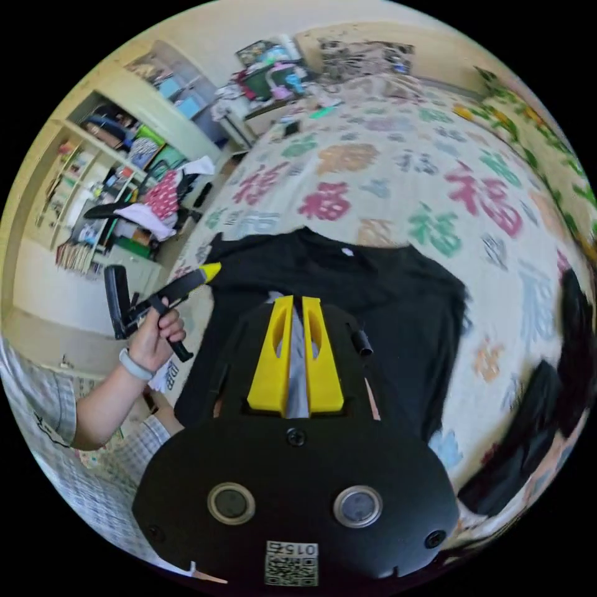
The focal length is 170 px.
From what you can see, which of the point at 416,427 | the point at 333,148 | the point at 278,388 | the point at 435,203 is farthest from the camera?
the point at 333,148

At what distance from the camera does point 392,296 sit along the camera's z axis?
0.764ft

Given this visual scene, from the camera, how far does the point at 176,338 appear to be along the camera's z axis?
25.8 cm

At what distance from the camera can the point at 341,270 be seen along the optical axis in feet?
0.92

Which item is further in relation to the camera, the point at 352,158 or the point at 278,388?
the point at 352,158

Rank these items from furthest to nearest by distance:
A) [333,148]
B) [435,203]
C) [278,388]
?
[333,148]
[435,203]
[278,388]

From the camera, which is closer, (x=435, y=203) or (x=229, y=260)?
(x=435, y=203)

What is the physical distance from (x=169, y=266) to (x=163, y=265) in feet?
0.64

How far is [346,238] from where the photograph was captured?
296 mm

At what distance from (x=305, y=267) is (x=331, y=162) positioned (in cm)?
31.8

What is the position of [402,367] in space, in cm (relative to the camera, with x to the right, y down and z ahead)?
(13.8, 8.6, 20.3)

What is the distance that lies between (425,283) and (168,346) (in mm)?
429

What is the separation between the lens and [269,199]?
0.41m

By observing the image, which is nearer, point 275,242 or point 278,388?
point 278,388

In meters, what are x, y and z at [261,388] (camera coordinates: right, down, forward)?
(-0.015, 0.033, 0.063)

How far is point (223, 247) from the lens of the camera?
0.40 m

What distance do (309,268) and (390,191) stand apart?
234 millimetres

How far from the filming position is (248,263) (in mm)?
354

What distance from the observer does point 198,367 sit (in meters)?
0.37

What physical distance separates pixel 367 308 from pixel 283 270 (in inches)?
6.70

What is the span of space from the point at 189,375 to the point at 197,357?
0.06 metres

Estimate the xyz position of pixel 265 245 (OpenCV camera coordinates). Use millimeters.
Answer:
(-74, -123, 354)

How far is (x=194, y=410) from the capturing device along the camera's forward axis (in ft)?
1.12
